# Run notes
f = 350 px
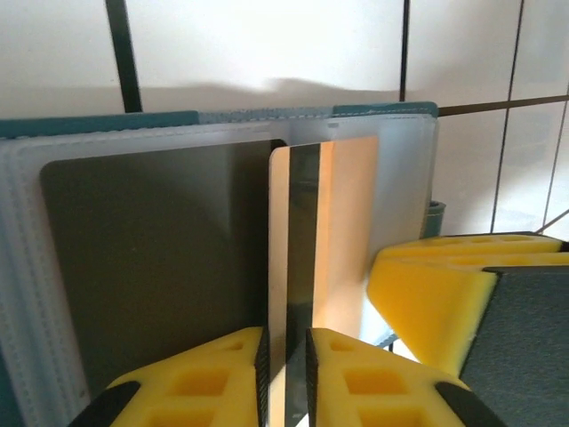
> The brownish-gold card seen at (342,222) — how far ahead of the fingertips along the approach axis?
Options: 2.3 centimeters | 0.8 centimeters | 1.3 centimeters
2.3 centimeters
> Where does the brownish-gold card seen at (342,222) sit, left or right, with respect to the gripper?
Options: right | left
right
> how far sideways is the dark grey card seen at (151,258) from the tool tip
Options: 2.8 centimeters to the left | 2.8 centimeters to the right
2.8 centimeters to the left
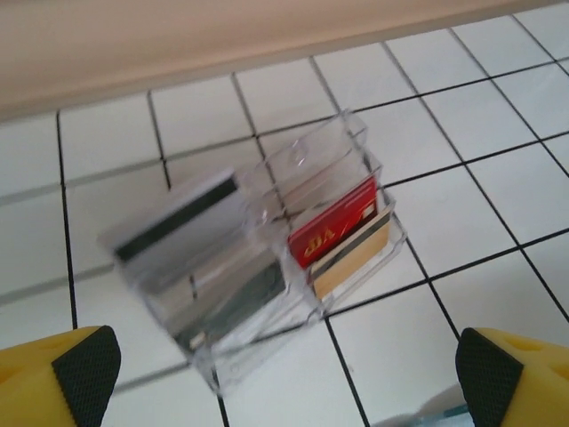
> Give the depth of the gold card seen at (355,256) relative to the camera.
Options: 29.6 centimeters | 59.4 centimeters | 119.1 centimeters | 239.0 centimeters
29.6 centimeters
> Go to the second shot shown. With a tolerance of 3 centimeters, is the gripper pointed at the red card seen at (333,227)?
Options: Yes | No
No
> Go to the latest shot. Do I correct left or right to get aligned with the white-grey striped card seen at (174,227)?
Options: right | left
left
